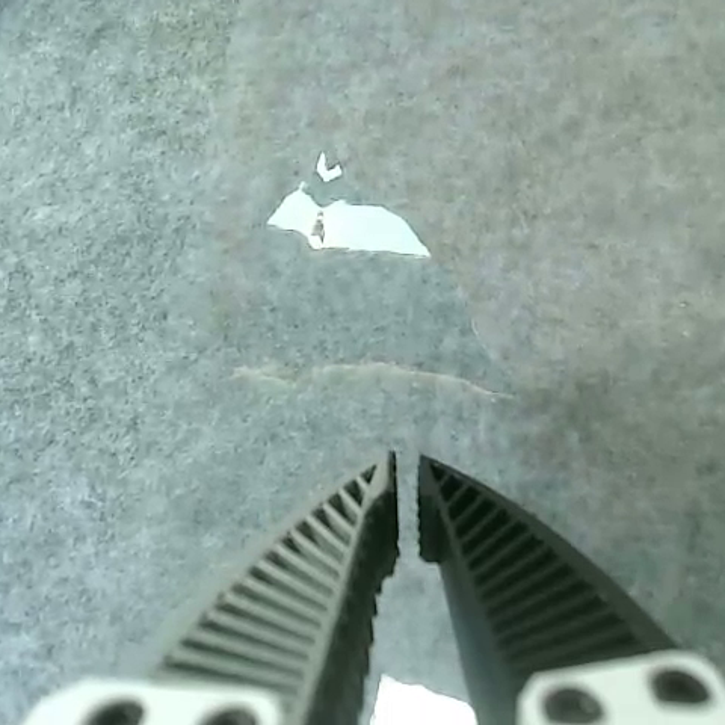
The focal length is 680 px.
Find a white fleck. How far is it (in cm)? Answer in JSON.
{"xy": [351, 225], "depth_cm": 20.1}
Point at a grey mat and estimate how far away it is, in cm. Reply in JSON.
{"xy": [647, 302], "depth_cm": 17.1}
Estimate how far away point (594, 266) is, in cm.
17.7
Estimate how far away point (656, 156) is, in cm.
18.0
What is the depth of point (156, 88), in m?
0.237
